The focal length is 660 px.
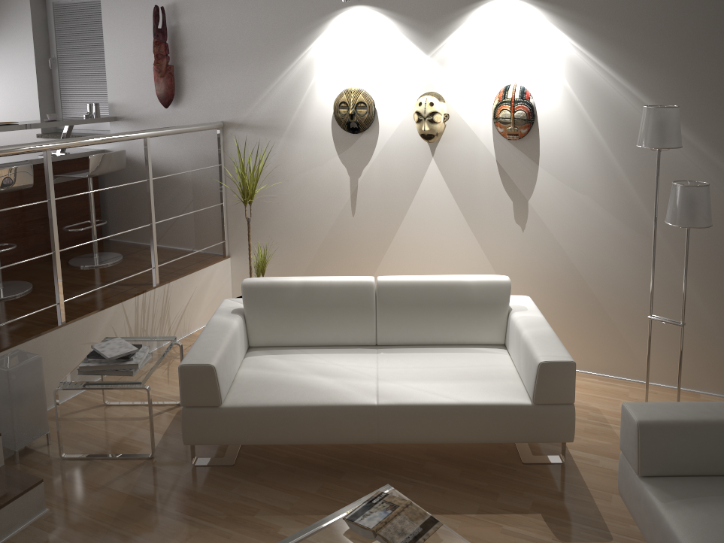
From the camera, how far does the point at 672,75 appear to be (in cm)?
348

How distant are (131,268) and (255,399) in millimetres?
2230

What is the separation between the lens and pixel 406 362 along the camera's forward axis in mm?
3421

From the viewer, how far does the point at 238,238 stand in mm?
5105

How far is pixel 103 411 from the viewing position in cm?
385

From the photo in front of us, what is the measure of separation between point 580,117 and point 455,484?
6.95 ft

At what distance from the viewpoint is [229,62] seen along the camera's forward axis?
4.71 metres

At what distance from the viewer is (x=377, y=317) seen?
3.61 meters

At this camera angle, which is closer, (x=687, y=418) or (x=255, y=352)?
(x=687, y=418)

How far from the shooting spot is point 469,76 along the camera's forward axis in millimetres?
3966

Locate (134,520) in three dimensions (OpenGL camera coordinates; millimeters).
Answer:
(-957, -1030, -2967)

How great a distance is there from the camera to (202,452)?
3437 millimetres

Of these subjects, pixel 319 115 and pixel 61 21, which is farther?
pixel 61 21

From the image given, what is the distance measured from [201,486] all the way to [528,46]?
292 centimetres

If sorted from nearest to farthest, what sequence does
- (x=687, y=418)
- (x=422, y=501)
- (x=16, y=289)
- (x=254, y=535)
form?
(x=687, y=418) < (x=254, y=535) < (x=422, y=501) < (x=16, y=289)

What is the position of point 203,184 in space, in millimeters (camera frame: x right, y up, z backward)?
(-1242, 678, -5120)

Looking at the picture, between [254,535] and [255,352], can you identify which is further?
[255,352]

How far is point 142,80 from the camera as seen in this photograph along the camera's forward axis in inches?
202

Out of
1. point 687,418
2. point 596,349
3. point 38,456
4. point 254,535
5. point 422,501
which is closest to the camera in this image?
point 687,418

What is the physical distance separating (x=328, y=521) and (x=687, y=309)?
2443mm

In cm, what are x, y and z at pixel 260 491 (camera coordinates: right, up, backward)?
(-45, -97, -313)

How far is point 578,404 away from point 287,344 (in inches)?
65.0

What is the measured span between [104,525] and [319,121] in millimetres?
2727
